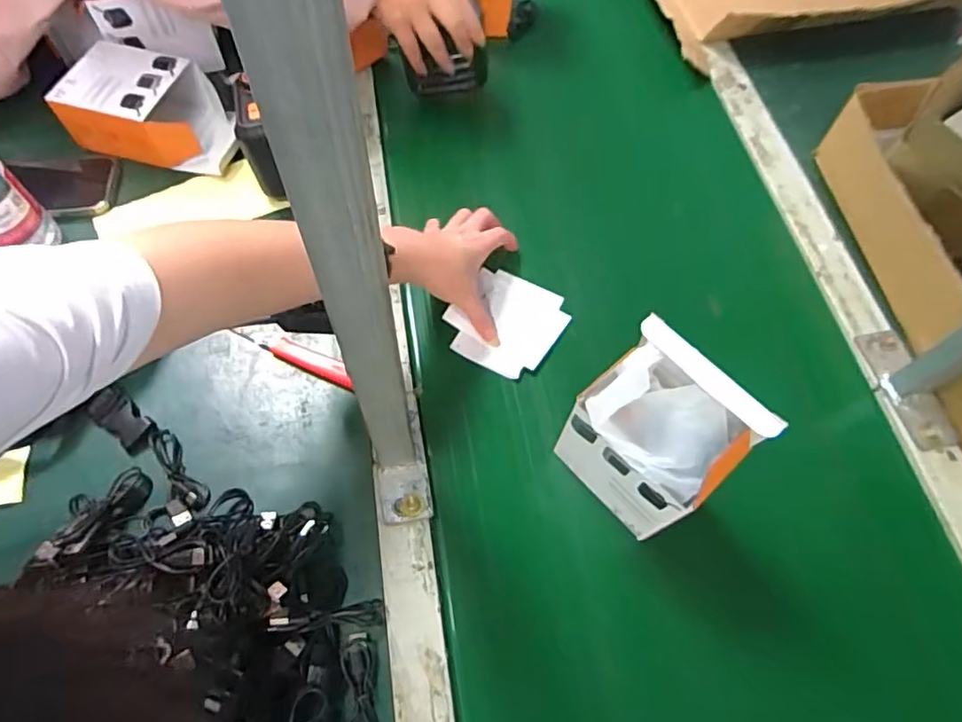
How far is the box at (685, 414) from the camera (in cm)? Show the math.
Endpoints: (721, 368), (602, 503)
Actual size ≈ 12.2 cm
Size in the image = √((721 - 602)² + (503 - 368)²) = 180 px
Focal length ≈ 580 px
Depth = focal length × actual size / size in the image = 580 × 12.2 / 180 = 39.3 cm
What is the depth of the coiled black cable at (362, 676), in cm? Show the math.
Endpoints: (358, 632), (361, 721)
Actual size ≈ 6.1 cm
Size in the image = √((361 - 358)² + (721 - 632)²) = 89 px
Depth = focal length × actual size / size in the image = 580 × 6.1 / 89 = 39.8 cm
